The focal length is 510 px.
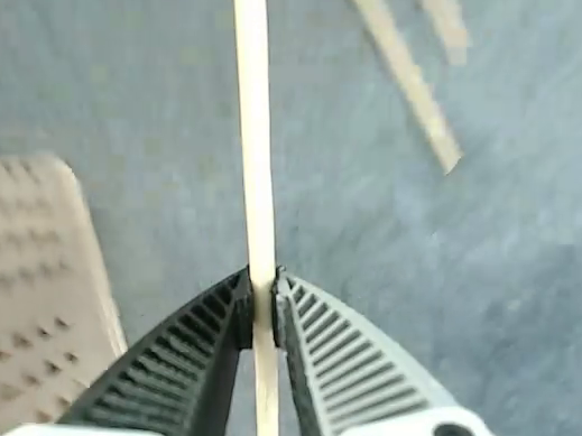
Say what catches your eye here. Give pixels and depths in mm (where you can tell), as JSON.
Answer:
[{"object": "grey carpet", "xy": [556, 277], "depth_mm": 240}, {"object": "basket", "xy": [7, 277]}]

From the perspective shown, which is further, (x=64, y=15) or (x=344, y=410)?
(x=64, y=15)

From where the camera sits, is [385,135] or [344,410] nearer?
[344,410]

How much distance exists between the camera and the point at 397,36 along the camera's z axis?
0.751 ft

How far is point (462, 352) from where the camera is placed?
0.822 ft

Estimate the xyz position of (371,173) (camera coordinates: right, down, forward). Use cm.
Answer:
(3.9, -2.2, 24.2)

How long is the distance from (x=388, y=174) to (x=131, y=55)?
138 mm

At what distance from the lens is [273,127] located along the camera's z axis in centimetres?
24.5

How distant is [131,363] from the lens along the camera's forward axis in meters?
0.094

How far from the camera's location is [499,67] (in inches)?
8.93

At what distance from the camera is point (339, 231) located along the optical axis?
249 mm

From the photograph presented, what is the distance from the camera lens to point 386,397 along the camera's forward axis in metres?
0.085

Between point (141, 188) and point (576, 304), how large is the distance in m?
0.219

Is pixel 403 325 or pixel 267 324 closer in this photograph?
pixel 267 324

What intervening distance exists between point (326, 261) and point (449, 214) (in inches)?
2.47

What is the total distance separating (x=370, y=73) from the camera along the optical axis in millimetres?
234

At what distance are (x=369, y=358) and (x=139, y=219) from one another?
193 millimetres

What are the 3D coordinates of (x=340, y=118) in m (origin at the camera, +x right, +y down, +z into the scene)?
(0.023, -0.047, 0.240)
